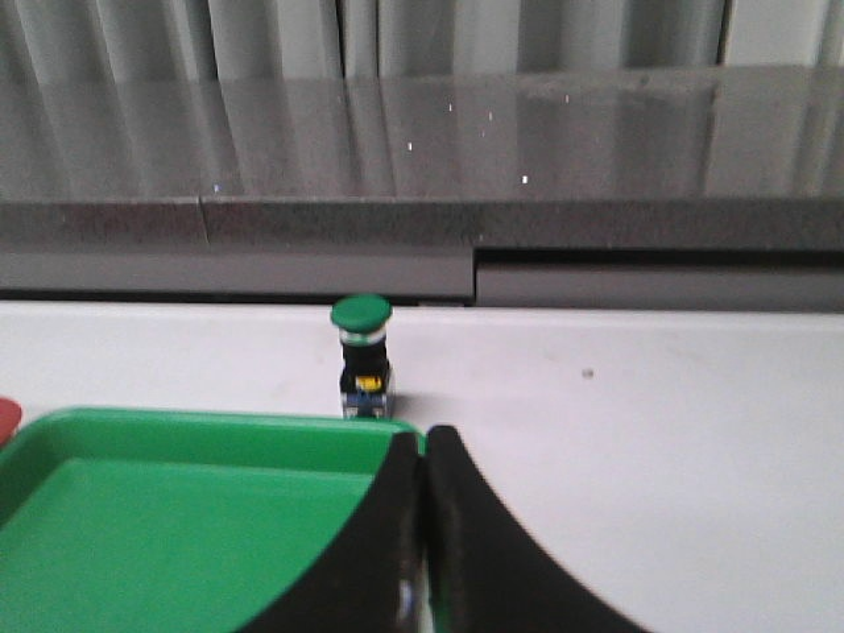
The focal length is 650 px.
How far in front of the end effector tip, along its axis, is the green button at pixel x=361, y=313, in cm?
27.1 centimeters

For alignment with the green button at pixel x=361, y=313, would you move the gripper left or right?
left

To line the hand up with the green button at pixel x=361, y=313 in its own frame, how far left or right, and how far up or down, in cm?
3.9 centimeters left; 7.5 centimeters down

